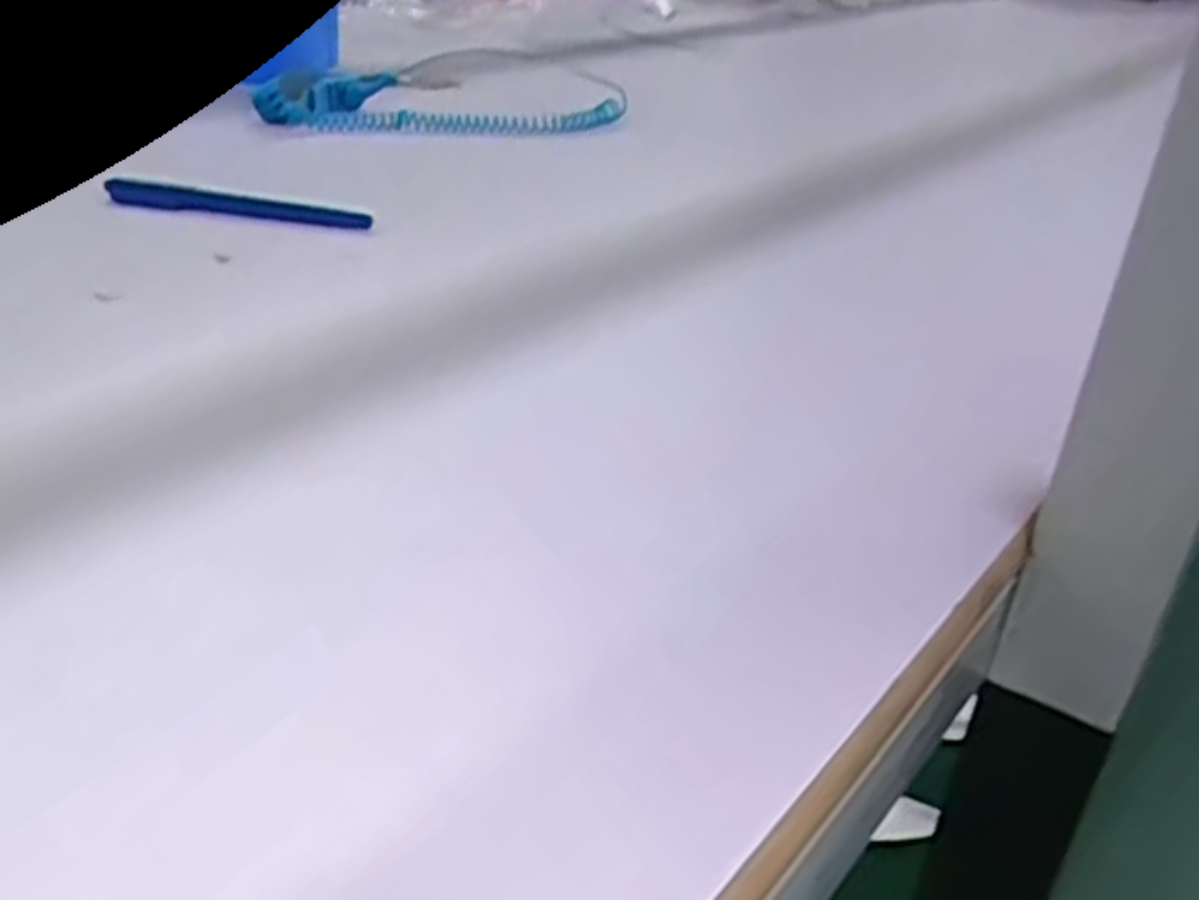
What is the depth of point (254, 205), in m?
0.54
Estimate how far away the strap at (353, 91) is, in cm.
77.0
